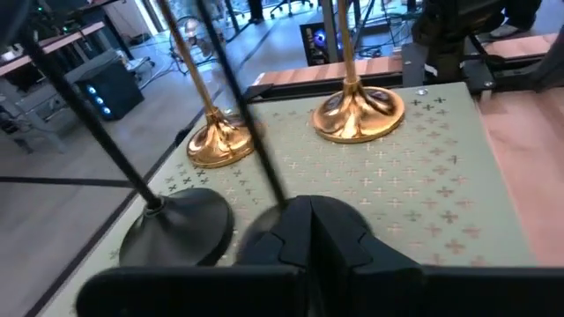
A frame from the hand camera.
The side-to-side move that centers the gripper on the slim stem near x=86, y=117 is 0.095m left.
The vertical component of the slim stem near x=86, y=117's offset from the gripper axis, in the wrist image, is 0.032m up.
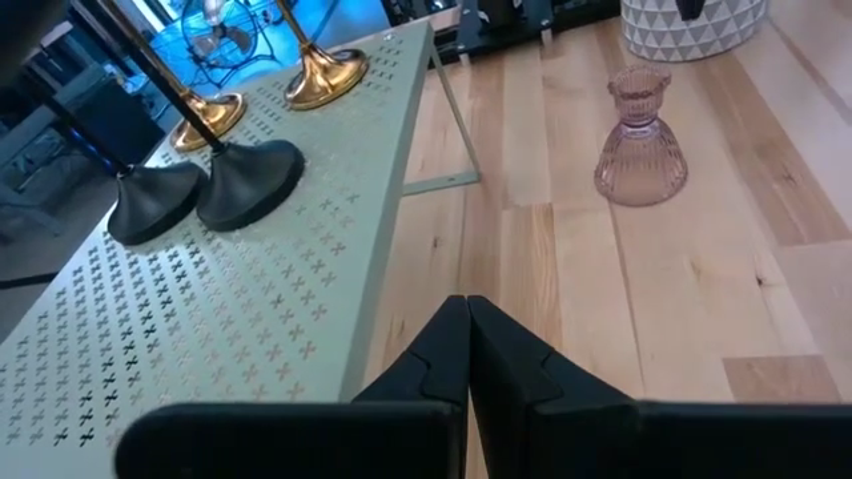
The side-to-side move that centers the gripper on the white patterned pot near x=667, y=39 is 0.221m right.
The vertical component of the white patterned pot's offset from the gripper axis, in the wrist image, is 0.102m up.
